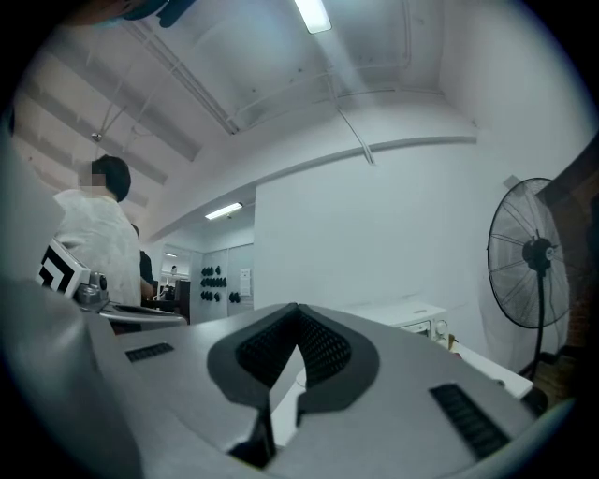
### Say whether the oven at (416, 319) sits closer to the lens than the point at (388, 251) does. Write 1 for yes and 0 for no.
1

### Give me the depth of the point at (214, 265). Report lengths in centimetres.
About 378.5 centimetres.

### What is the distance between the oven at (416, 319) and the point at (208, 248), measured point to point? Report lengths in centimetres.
About 499.0 centimetres.

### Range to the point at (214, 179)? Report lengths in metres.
About 1.542 metres.

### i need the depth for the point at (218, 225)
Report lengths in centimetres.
About 403.0 centimetres.

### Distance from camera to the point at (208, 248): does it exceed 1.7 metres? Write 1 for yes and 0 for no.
1

